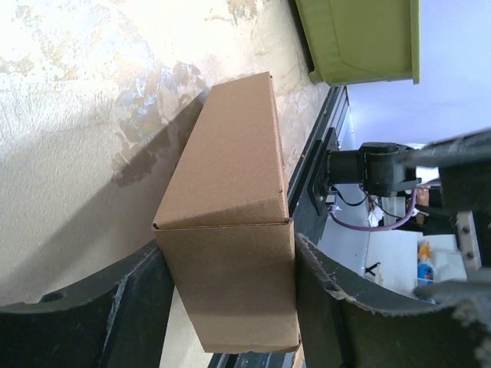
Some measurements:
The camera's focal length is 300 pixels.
Hooking the olive green plastic bin at column 360, row 40 and towing it rightward across the picture would take it which way, away from the centre or toward the centre?
(1) toward the centre
(2) away from the centre
2
Splitting the image down the middle and listing items per half, on which half's list, right or left, does the olive green plastic bin at column 360, row 40 appear?
(1) left
(2) right
2
